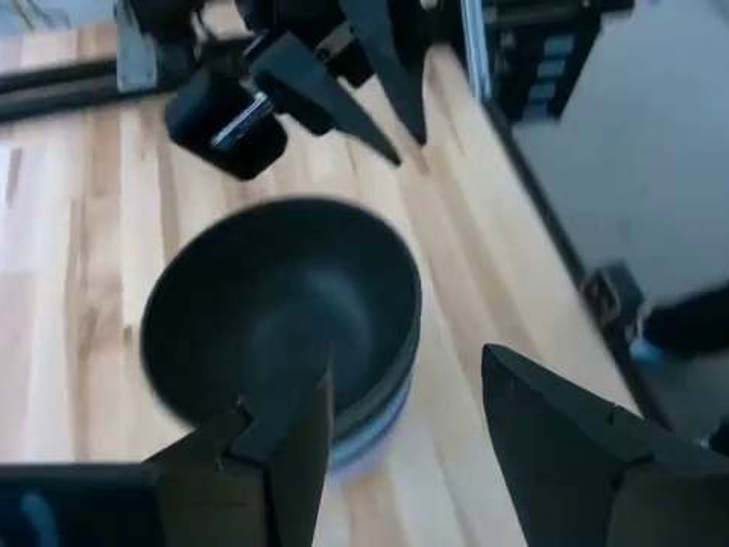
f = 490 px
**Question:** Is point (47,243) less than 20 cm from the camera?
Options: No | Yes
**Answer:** No

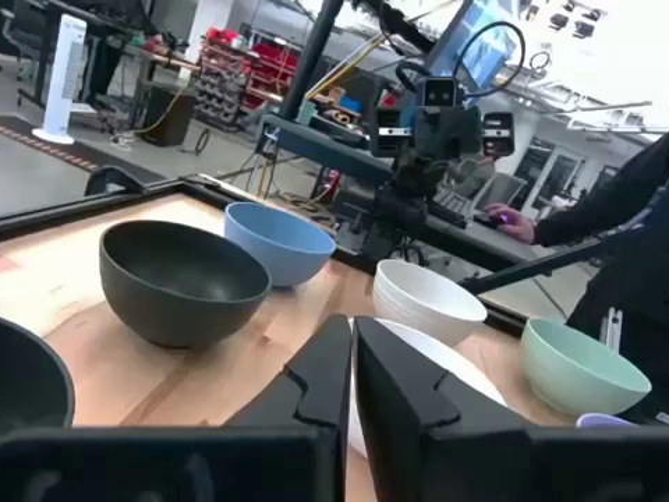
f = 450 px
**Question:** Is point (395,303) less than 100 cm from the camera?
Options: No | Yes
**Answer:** Yes

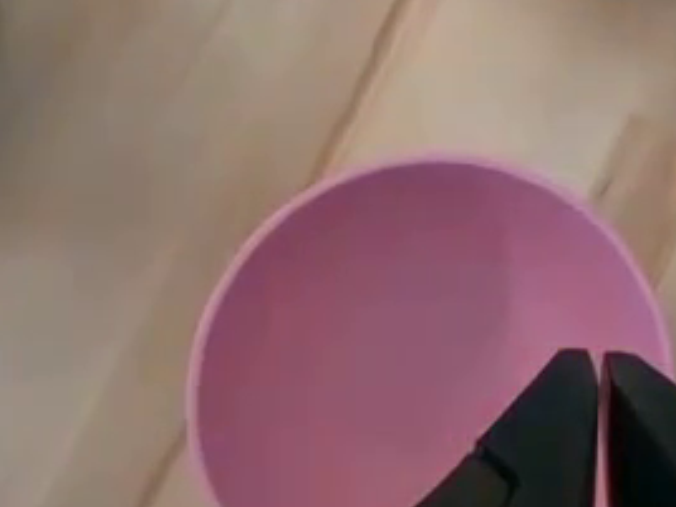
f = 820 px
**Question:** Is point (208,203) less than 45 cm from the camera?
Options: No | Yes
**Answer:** Yes

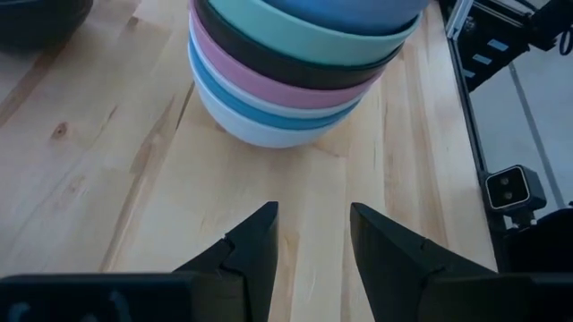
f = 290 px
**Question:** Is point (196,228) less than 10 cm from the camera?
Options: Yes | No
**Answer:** No

